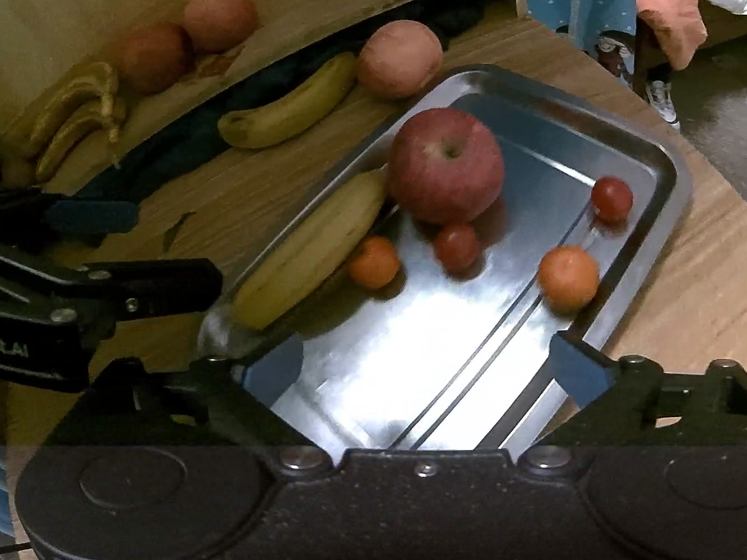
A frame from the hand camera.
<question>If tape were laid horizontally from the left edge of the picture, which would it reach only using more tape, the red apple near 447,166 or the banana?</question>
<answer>the red apple</answer>
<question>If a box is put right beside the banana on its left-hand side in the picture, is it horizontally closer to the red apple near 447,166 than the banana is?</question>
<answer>no</answer>
